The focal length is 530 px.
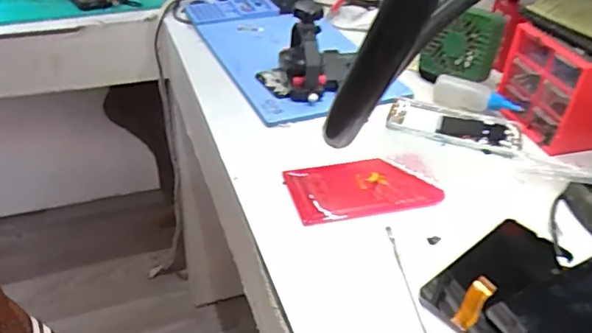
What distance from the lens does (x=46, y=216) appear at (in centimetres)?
141.7

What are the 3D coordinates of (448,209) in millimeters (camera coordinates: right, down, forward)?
(157, 44, 545)

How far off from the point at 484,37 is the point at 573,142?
171 mm

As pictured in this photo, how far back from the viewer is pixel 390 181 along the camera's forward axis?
1.863ft

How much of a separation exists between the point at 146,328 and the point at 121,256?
21.3 centimetres

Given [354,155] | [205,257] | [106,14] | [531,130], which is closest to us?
[354,155]

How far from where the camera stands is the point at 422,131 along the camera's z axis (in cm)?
65.2

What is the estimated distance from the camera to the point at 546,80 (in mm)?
643

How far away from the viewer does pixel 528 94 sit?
0.664 metres

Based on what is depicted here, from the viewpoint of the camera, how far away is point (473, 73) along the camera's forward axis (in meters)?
0.734

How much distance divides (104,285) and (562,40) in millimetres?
1205

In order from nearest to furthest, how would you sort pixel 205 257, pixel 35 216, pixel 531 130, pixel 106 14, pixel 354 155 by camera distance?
pixel 354 155 < pixel 531 130 < pixel 106 14 < pixel 205 257 < pixel 35 216

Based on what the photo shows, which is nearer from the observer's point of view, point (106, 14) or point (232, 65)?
point (232, 65)

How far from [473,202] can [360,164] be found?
5.00 inches

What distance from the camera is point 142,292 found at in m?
1.370

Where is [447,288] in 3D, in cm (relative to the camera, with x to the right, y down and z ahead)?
(13.7, 11.0, 48.0)

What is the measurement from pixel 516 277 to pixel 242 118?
37.1 centimetres

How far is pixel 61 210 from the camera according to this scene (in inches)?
56.43

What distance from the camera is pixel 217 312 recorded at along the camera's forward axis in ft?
4.269

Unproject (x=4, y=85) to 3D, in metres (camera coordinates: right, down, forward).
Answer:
(-0.452, -0.125, 0.821)

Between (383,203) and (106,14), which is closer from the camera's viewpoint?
(383,203)

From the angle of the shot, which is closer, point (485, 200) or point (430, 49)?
point (485, 200)

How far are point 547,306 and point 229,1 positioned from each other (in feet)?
1.996
